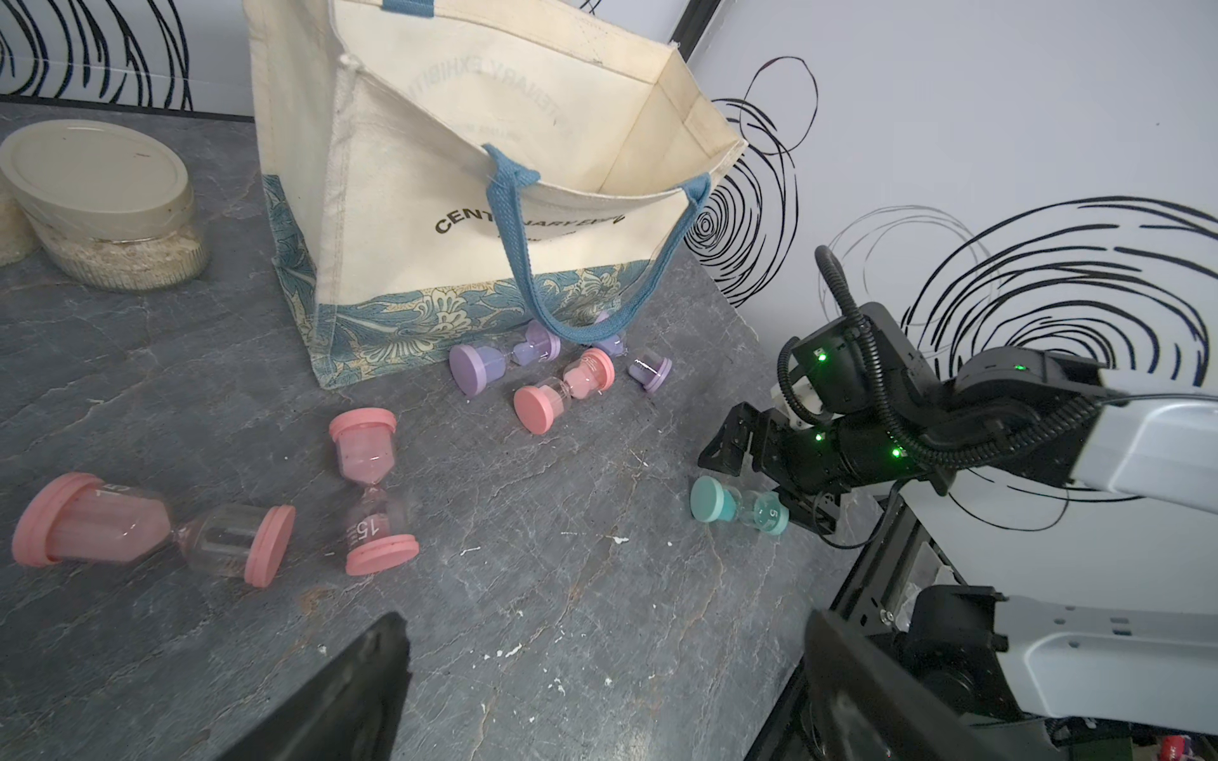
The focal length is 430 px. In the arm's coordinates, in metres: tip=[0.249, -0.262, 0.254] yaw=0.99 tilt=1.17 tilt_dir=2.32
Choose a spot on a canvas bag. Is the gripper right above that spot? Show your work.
Canvas bag: pixel (509, 183)
Where the gripper would land: (416, 687)
Gap right in the picture ~ -0.036 m, after correcting for the viewing angle (in raw pixels, the point is right of the landing spot)
Gap up in the picture ~ 0.195 m
Picture right, in the arm's axes = (cos(yaw), sin(yaw)) = (cos(0.99), sin(0.99)) = (0.549, 0.836)
Picture up, in the arm's axes = (-sin(yaw), cos(yaw)) = (-0.836, 0.549)
Move = gap right * picture right + gap up * picture up = -0.036 * (0.549, 0.836) + 0.195 * (-0.836, 0.549) = (-0.183, 0.077) m
Goal = tip + move = (0.249, -0.262) + (-0.183, 0.077) = (0.066, -0.185) m
Length of the move = sqrt((-0.183)**2 + 0.077**2) = 0.199 m
Lined up (within 0.02 m)? 0.199 >= 0.02, so no
